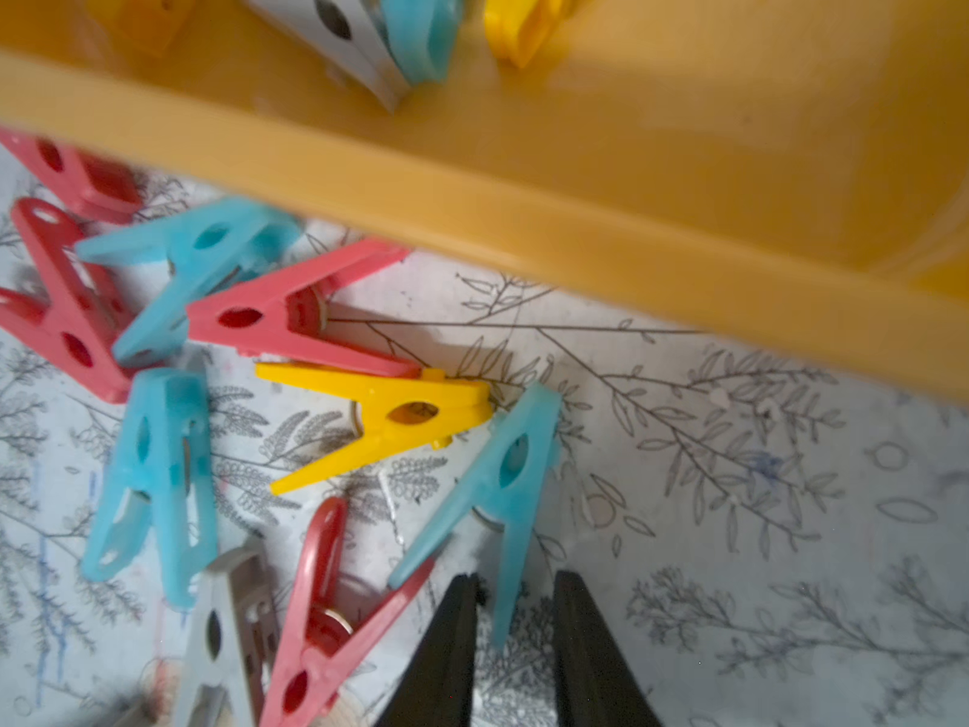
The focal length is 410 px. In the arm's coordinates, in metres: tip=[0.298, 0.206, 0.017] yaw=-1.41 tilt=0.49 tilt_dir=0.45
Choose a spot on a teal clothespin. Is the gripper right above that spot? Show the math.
Teal clothespin: at (498, 478)
Spot straight below the gripper: (519, 587)
Offset right in the image ≈ -0.005 m
Offset up in the image ≈ 0.026 m
Image right, in the arm's axes = (cos(yaw), sin(yaw)) = (cos(-1.41), sin(-1.41)) = (0.160, -0.987)
Image up, in the arm's axes = (-sin(yaw), cos(yaw)) = (0.987, 0.160)
Move = offset right * image right + offset up * image up = -0.005 * (0.160, -0.987) + 0.026 * (0.987, 0.160) = (0.025, 0.009) m
New position = tip + move = (0.298, 0.206) + (0.025, 0.009) = (0.323, 0.215) m
Distance to move = sqrt(0.025^2 + 0.009^2) = 0.027 m
Lined up (within 0.02 m)? 0.027 >= 0.02, so no
